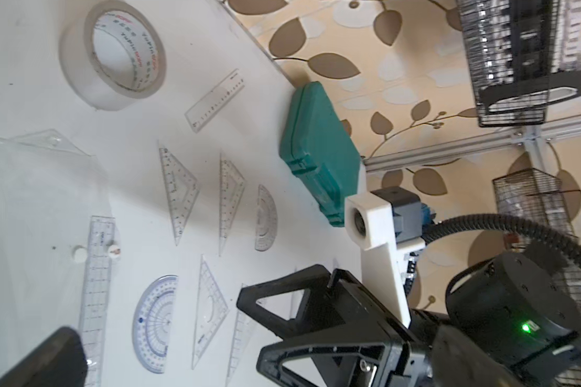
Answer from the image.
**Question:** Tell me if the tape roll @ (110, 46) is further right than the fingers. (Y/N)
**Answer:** N.

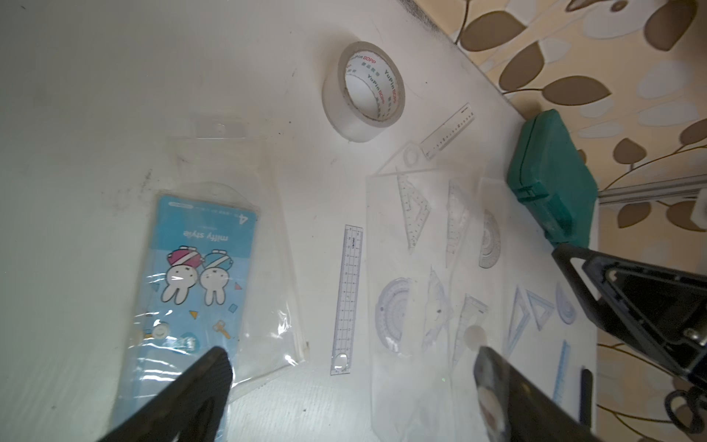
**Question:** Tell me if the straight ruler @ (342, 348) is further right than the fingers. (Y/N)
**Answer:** N.

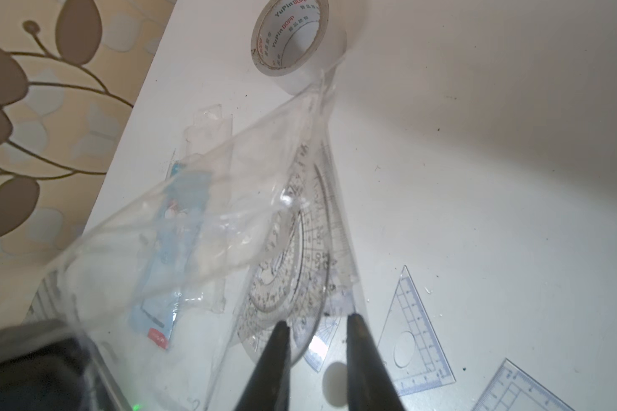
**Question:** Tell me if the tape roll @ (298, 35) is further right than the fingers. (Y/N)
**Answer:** N.

